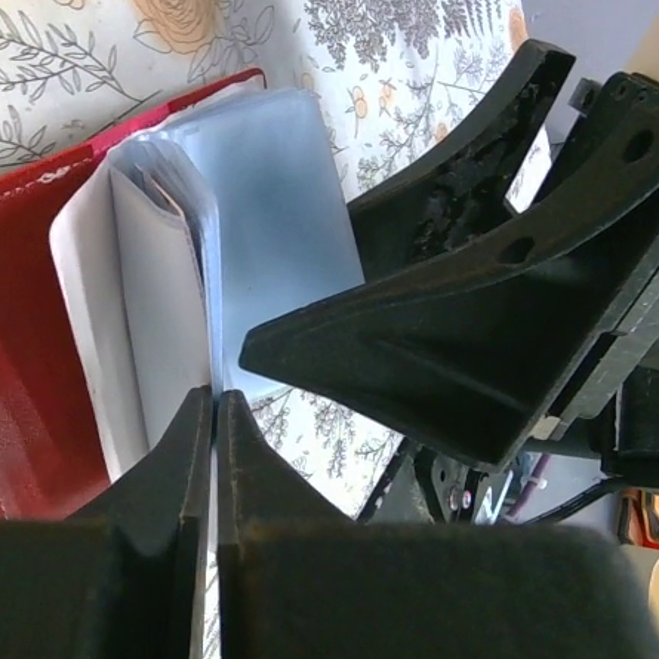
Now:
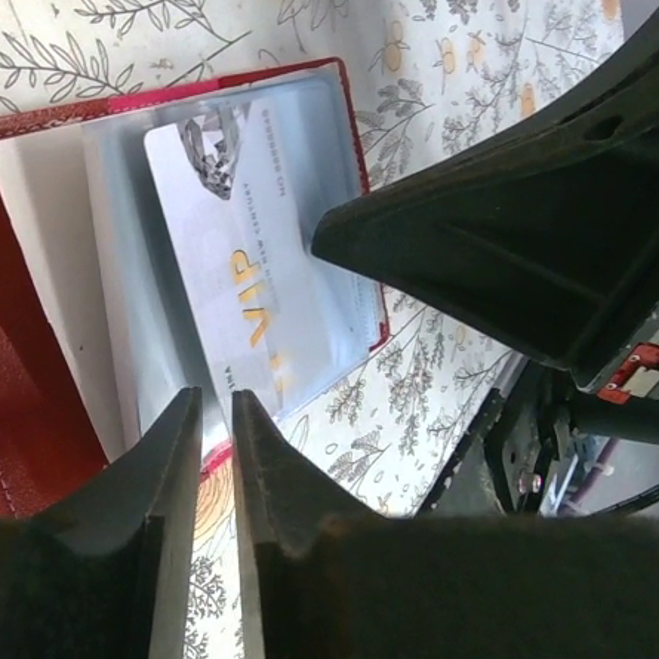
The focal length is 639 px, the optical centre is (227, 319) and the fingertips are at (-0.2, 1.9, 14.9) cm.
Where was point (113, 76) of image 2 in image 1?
[26, 138]
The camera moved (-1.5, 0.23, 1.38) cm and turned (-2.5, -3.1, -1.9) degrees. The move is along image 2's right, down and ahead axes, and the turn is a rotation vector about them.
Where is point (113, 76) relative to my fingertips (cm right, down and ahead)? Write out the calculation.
In image 1: (26, 138)
Lens distortion: small
With the camera's turn undone = (26, 138) rotated by (2.5, 3.1, 1.9) degrees = (67, 104)
Parallax in x = 67 − 113 = -46 px
Pixels from centre = 67 − 227 = -160 px
Depth = (focal length × move right − pixels from centre × move ahead) ÷ parallax = (639 × (-1.5) − (-160) × 1.38) ÷ (-46) = (-958.5 − (-220.8)) ÷ (-46) = -737.7 ÷ (-46) = 16.0 cm
Right of the camera = (x − centre x) × depth ÷ focal length = (113 − 227) × 16.0 ÷ 639 = -2.9 cm
Down from the camera = (y − centre y) × depth ÷ focal length = (76 − 319) × 16.0 ÷ 639 = -6.1 cm
From the fingertips = (right, down, depth) − fingertips = (-2.9, -6.1, 16.0) − (-0.2, 1.9, 14.9) = (-2.7, -8.0, 1.1) cm
Would the fingertips close on that exact spot? no
